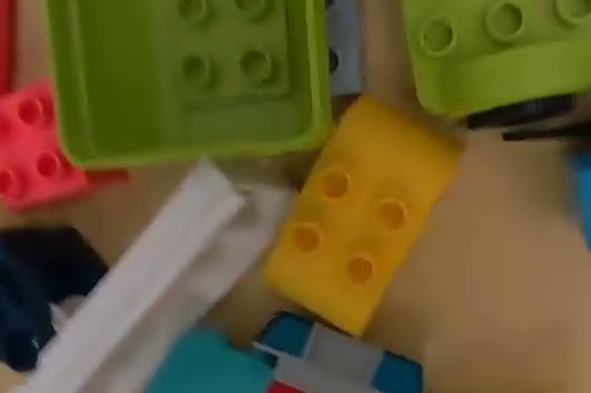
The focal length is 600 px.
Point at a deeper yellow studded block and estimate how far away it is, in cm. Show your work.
Pixel: (383, 169)
Opposite edges: (305, 306), (412, 120)
Apparent span = √((412 - 305)² + (306 - 120)²) = 215 px
Actual span ≈ 5.9 cm
Distance from the camera = focal length × actual span / apparent span = 600 × 5.9 / 215 = 16.5 cm
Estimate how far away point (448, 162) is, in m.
0.16
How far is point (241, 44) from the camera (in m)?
0.15
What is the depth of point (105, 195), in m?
0.19
